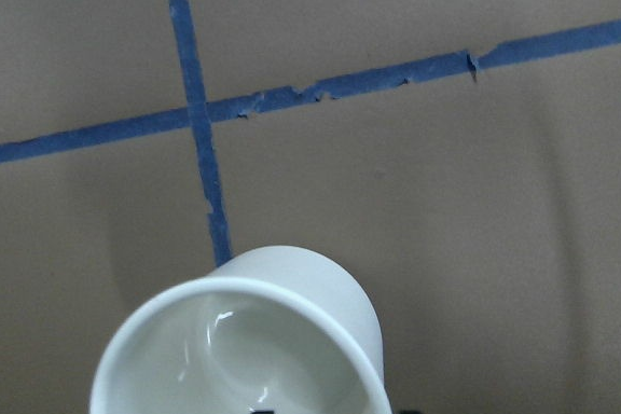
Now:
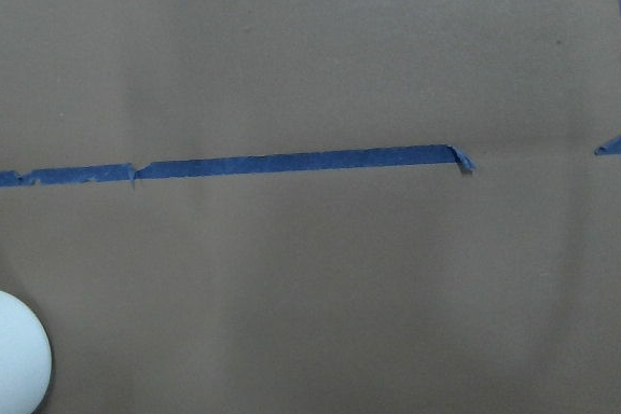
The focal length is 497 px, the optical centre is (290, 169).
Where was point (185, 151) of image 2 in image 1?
[550, 20]
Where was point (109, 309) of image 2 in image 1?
[452, 255]
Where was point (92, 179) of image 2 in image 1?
[410, 79]
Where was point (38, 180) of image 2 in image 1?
[327, 93]
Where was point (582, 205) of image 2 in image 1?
out of view
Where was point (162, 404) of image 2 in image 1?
[546, 375]
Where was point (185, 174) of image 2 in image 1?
[553, 51]
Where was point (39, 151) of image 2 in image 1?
[325, 53]
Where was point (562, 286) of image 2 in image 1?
out of view
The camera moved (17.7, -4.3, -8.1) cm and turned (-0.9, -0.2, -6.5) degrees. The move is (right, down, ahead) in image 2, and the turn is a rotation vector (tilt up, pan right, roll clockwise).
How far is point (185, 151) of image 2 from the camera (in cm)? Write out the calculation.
Same point in image 1: (550, 20)
Lens distortion: small
With the camera's turn undone = (550, 20) rotated by (0.9, 0.2, 6.5) degrees = (569, 42)
Shift in x = 569 − 185 = 384 px
Pixels from centre = 569 − 290 = 279 px
Depth = (focal length × move right − pixels from centre × move ahead) ÷ shift = (497 × 17.7 − 279 × (-8.1)) ÷ 384 = (8796.9 − (-2259.9)) ÷ 384 = 11056.8 ÷ 384 = 28.8 cm
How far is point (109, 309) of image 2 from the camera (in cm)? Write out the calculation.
Same point in image 1: (452, 255)
Lens distortion: small
With the camera's turn undone = (452, 255) rotated by (0.9, 0.2, 6.5) degrees = (443, 265)
Shift in x = 443 − 109 = 334 px
Pixels from centre = 443 − 290 = 153 px
Depth = (focal length × move right − pixels from centre × move ahead) ÷ shift = (497 × 17.7 − 153 × (-8.1)) ÷ 334 = (8796.9 − (-1239.3)) ÷ 334 = 10036.2 ÷ 334 = 30.0 cm
